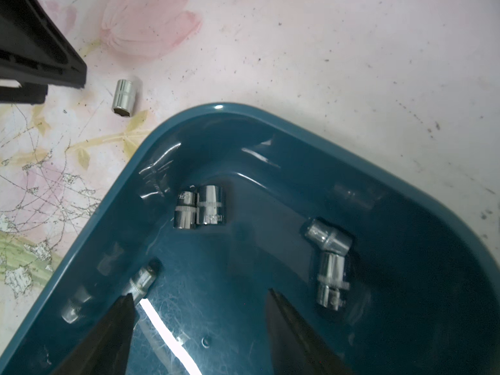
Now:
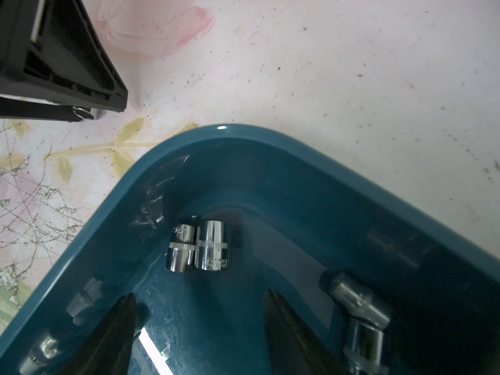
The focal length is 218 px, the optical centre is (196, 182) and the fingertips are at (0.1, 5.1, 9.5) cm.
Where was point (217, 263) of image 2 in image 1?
[214, 218]
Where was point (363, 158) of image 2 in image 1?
[331, 129]
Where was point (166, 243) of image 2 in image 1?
[173, 208]
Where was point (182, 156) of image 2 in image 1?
[180, 131]
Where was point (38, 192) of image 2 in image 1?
[62, 179]
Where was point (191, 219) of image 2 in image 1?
[191, 188]
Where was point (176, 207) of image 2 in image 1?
[179, 179]
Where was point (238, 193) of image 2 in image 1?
[230, 164]
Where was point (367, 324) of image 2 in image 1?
[333, 253]
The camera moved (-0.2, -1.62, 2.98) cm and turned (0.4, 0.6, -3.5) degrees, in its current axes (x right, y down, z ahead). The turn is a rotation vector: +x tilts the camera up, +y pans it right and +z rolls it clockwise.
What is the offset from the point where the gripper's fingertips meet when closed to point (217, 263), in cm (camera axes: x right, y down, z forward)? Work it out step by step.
In image 1: (214, 218)
Lens distortion: small
With the camera's turn undone = (214, 218) rotated by (-0.4, -0.6, 3.5) degrees = (209, 220)
Disparity in y = 220 − 263 = -43 px
Pixels from centre = 220 − 182 = 38 px
Depth = (focal length × move down − pixels from centre × move ahead) / disparity = (218 × (-1.62) − 38 × 2.98) / (-43) = (-353.16 − 113.24) / (-43) = -466.4 / (-43) = 10.8 cm
Right of the camera ≈ 1.0 cm
Down from the camera ≈ 3.8 cm
Offset = (right, down, depth) − fingertips = (1.0, 3.8, 10.8) − (0.1, 5.1, 9.5) = (0.9, -1.3, 1.3) cm
Between the fingers? no
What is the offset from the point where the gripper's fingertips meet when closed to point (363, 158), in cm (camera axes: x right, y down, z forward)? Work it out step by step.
In image 1: (331, 129)
Lens distortion: small
With the camera's turn undone = (331, 129) rotated by (-0.4, -0.6, 3.5) degrees = (331, 139)
Disparity in x = 331 − 363 = -32 px
Pixels from centre = 331 − 196 = 135 px
Depth = (focal length × move right − pixels from centre × move ahead) / disparity = (218 × (-0.2) − 135 × 2.98) / (-32) = (-43.6 − 402.3) / (-32) = -445.9 / (-32) = 13.9 cm
Right of the camera = (x − centre x) × depth / focal length = (363 − 196) × 13.9 / 218 = 10.6 cm
Down from the camera = (y − centre y) × depth / focal length = (158 − 182) × 13.9 / 218 = -1.5 cm
Offset = (right, down, depth) − fingertips = (10.6, -1.5, 13.9) − (0.1, 5.1, 9.5) = (10.5, -6.6, 4.4) cm
Between the fingers? no
